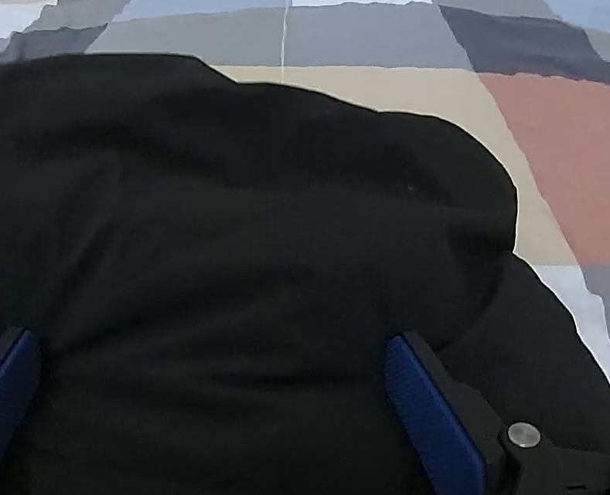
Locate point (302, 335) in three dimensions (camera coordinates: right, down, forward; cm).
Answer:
(0.0, 2.2, 11.8)

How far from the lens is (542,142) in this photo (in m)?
0.337

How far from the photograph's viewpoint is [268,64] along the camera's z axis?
0.442 m

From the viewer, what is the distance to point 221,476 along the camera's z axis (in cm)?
9.8

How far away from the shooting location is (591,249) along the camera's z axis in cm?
26.2

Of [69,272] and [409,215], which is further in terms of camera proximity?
[409,215]

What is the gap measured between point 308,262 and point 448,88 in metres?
0.330

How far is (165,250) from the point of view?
123 millimetres

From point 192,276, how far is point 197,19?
0.524m

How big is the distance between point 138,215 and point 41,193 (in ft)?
0.107

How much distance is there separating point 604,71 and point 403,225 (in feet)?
1.442

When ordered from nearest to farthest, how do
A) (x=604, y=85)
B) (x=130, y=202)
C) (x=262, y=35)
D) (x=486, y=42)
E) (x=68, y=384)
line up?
(x=68, y=384), (x=130, y=202), (x=604, y=85), (x=486, y=42), (x=262, y=35)

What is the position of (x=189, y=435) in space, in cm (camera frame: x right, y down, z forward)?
(-2.5, 4.4, 10.2)

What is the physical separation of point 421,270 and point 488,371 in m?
0.034

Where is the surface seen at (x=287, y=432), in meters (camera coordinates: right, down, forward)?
(-0.003, 0.043, 0.105)

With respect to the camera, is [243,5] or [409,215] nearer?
[409,215]

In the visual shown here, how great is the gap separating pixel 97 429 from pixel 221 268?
0.051m

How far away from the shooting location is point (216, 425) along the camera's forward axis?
0.341 ft

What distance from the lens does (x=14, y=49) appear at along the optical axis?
555mm

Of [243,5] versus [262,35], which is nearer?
[262,35]

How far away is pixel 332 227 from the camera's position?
13.4 centimetres

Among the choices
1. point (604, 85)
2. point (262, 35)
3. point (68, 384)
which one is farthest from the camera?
point (262, 35)

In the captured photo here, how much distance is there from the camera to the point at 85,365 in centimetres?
10.8
